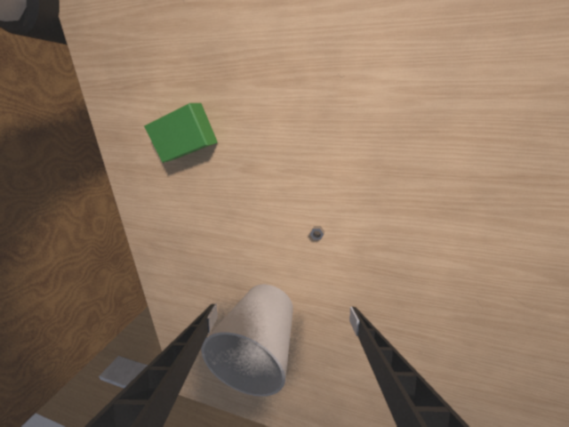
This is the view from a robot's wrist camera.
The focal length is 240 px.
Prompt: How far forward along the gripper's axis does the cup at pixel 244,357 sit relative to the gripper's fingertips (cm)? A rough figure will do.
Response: I'd say 12 cm.

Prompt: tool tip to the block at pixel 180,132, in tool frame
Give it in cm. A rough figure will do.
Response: Should be 10 cm to the left, 13 cm up and 9 cm forward.

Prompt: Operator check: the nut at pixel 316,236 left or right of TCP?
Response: Right, judging by the image.

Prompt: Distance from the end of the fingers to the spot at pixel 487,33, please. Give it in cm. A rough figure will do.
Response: 23 cm from the fingertips.

